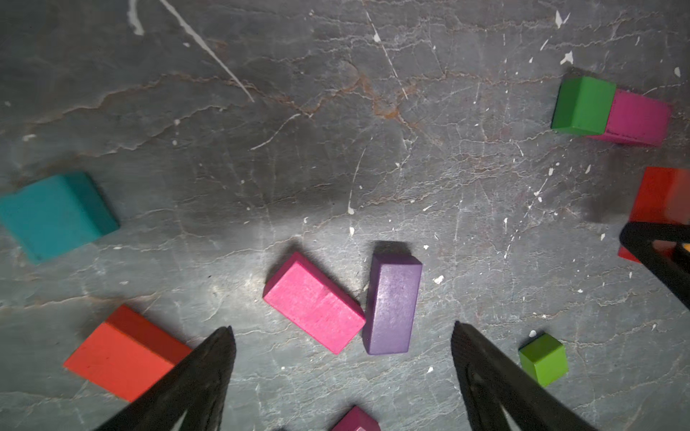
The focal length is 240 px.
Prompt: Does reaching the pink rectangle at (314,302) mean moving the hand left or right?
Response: For the pink rectangle at (314,302), it's left.

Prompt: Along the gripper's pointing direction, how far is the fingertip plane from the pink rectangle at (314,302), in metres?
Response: About 0.041 m along the axis.

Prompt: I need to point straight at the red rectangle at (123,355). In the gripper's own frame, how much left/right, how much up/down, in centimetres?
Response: The sideways and vertical offset from the gripper's axis to the red rectangle at (123,355) is 11.4 cm to the left and 3.2 cm down.

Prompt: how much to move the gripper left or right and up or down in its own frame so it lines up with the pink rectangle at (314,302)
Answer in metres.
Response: Shift 0.018 m to the left and 0.023 m down.

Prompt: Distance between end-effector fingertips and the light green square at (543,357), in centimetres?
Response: Close to 19.8 cm.

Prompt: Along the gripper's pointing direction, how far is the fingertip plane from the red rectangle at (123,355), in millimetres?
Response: The red rectangle at (123,355): 16 mm.

